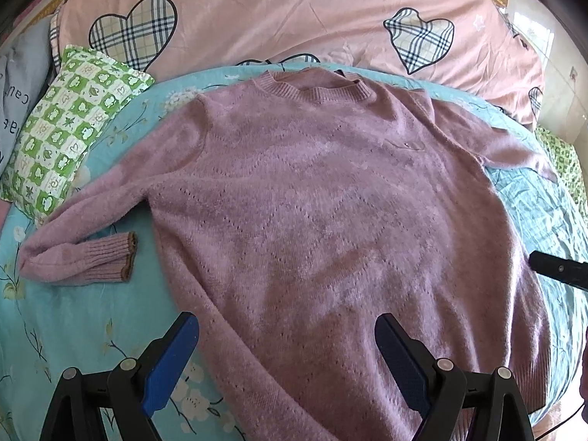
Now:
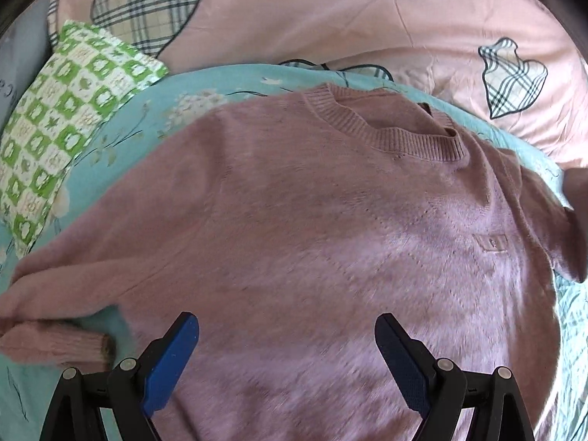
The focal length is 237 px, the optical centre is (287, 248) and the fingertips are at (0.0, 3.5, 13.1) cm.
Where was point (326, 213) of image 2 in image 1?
[274, 136]
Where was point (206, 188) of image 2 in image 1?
[198, 138]
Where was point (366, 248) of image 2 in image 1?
[302, 149]
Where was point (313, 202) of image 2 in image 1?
[265, 132]
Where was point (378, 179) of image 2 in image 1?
[305, 115]
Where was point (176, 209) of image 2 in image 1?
[181, 153]
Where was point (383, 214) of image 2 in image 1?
[310, 132]
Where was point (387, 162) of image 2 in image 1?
[311, 106]
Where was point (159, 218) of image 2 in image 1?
[169, 160]
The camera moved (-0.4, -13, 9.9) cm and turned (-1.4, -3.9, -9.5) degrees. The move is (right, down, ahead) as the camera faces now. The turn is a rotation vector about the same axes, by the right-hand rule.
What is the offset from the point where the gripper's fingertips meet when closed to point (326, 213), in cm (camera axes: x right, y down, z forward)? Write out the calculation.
Match in image 1: (274, 136)
Lens distortion: too large to triangulate
Depth ≈ 19.2 cm
Right of the camera = (x - centre x) · depth / focal length = (326 - 287) · 19.2 / 237 = 3.2 cm
Down from the camera = (y - centre y) · depth / focal length = (213 - 248) · 19.2 / 237 = -2.8 cm
From the fingertips = (right, down, depth) - fingertips = (3.2, -2.8, 19.2) - (0.0, 3.5, 13.1) = (3.2, -6.3, 6.1) cm
Between the fingers? no
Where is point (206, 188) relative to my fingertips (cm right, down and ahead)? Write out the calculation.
Match in image 1: (198, 138)
Lens distortion: too large to triangulate
Depth ≈ 20.6 cm
Right of the camera ≈ -7.5 cm
Down from the camera ≈ -5.5 cm
From the fingertips = (right, down, depth) - fingertips = (-7.5, -5.5, 20.6) - (0.0, 3.5, 13.1) = (-7.5, -9.0, 7.5) cm
Between the fingers? no
